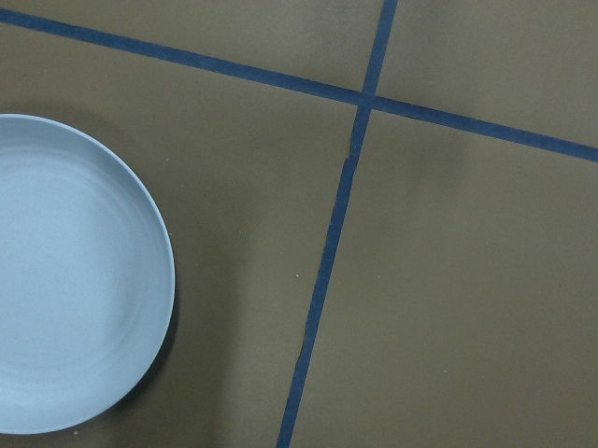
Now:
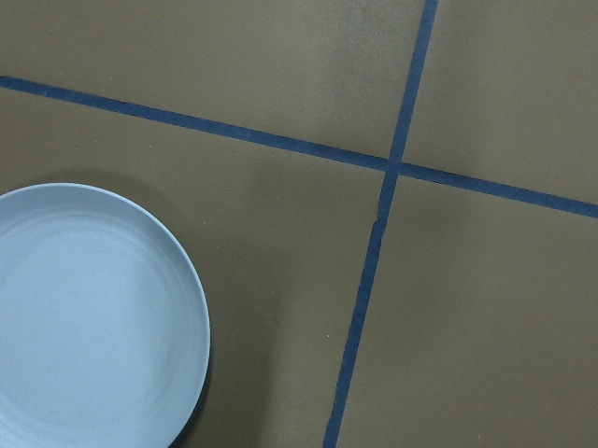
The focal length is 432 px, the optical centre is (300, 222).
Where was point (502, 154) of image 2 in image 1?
[479, 88]
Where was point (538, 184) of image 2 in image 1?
[514, 120]
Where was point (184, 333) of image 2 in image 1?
[149, 274]
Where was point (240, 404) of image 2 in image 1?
[209, 344]
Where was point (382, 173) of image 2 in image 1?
[354, 107]
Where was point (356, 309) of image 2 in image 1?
[326, 248]
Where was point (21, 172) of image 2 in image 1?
out of view
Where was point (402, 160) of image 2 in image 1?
[375, 93]
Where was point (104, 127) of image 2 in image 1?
[54, 54]
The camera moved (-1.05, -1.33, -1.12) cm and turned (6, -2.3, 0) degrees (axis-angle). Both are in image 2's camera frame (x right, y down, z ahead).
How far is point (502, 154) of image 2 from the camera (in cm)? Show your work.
In image 1: (479, 88)
Lens distortion: small
With the camera's turn undone = (479, 88) rotated by (-6, 2.3, 0) degrees = (495, 134)
Parallax in y = 134 - 154 = -20 px
Pixels from centre = 134 - 222 = -88 px
Depth = (focal length · move down - pixels from centre · move ahead) / parallax = (432 · (-1.33) - (-88) · (-1.12)) / (-20) = (-574.56 - 98.56) / (-20) = -673.12 / (-20) = 33.7 cm
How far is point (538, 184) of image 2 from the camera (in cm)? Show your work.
In image 1: (514, 120)
Lens distortion: small
With the camera's turn undone = (514, 120) rotated by (-6, 2.3, 0) degrees = (532, 165)
Parallax in y = 165 - 184 = -19 px
Pixels from centre = 165 - 222 = -57 px
Depth = (focal length · move down - pixels from centre · move ahead) / parallax = (432 · (-1.33) - (-57) · (-1.12)) / (-19) = (-574.56 - 63.84) / (-19) = -638.4 / (-19) = 33.6 cm
